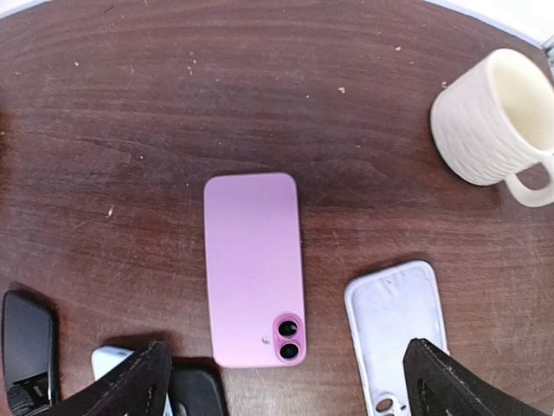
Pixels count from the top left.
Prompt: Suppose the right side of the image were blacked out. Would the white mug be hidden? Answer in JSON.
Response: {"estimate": "yes"}

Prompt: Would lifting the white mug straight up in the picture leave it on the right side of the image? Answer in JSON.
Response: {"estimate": "yes"}

